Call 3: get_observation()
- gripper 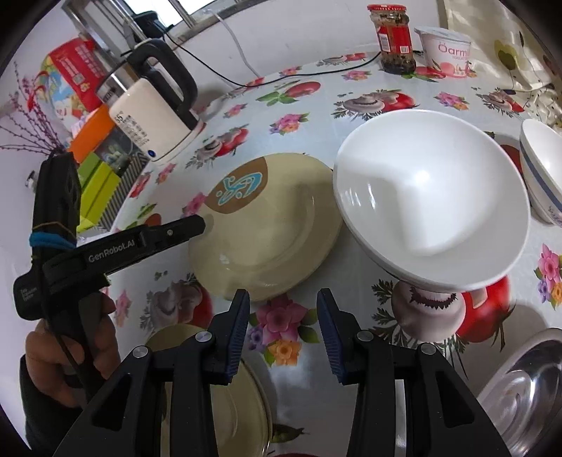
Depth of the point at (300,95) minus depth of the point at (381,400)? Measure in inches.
approximately 10.1 in

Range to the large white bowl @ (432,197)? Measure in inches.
approximately 4.6 in

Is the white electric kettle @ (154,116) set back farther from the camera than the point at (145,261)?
yes

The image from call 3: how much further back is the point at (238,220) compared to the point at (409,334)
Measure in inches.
approximately 3.7 in

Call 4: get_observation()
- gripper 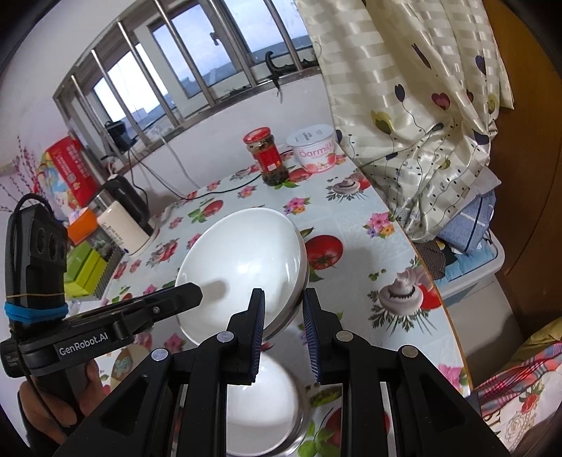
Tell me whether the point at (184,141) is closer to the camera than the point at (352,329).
no

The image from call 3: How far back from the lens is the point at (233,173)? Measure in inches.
approximately 8.9 in

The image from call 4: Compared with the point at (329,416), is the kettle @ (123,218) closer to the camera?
no

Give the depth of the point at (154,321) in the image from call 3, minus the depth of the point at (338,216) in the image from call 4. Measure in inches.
-6.5 in

